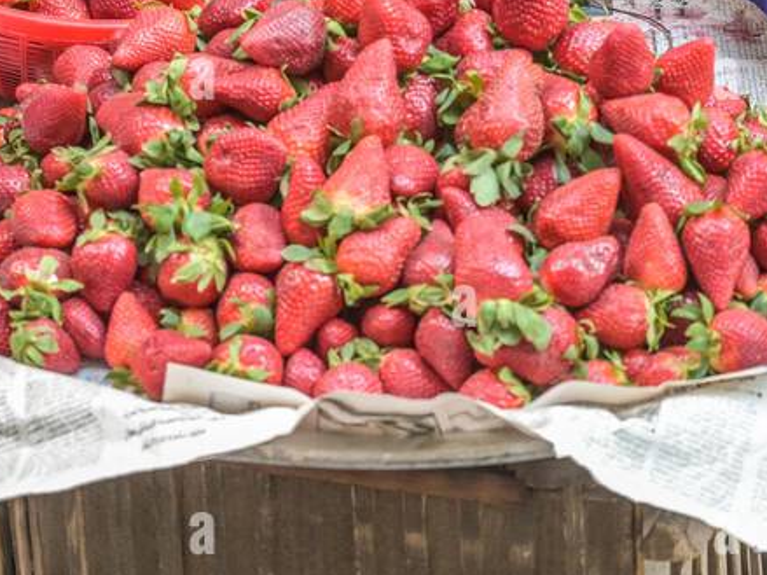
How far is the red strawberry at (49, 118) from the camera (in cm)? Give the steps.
Edges: (20, 117), (88, 117)
Real size ≈ 5.7 cm
Apparent size = 88 - 20 = 68 px
Focal length ≈ 2470 px
Distance = focal length * real size / apparent size = 2470 * 5.7 / 68 = 207.0 cm
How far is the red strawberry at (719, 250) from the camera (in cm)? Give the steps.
Edges: (718, 204), (718, 309)
Real size ≈ 8.1 cm
Apparent size = 309 - 204 = 105 px
Distance = focal length * real size / apparent size = 2470 * 8.1 / 105 = 190.5 cm
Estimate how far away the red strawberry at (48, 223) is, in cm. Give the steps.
Edges: (7, 219), (79, 219)
Real size ≈ 5.7 cm
Apparent size = 79 - 7 = 72 px
Distance = focal length * real size / apparent size = 2470 * 5.7 / 72 = 195.5 cm
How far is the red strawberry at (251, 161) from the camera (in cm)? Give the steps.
Edges: (203, 165), (287, 165)
Real size ≈ 6.6 cm
Apparent size = 287 - 203 = 84 px
Distance = focal length * real size / apparent size = 2470 * 6.6 / 84 = 194.1 cm
